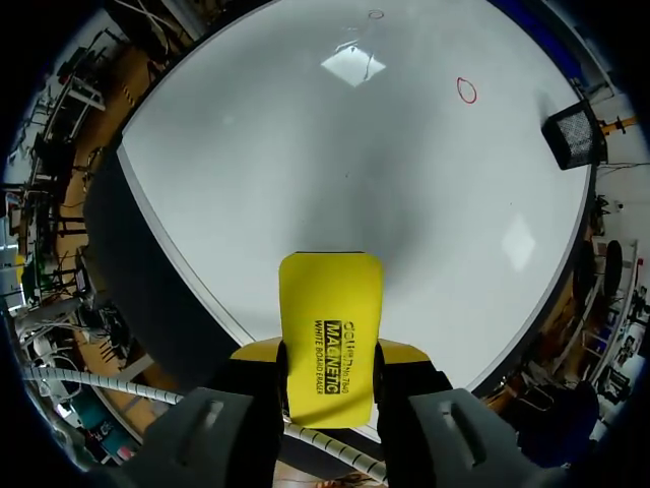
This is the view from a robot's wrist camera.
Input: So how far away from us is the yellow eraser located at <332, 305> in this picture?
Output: 9.7 cm
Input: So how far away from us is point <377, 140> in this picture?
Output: 16.3 cm
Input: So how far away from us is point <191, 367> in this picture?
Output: 18.5 cm
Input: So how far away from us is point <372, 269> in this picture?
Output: 9.9 cm
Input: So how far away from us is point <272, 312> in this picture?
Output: 17.6 cm
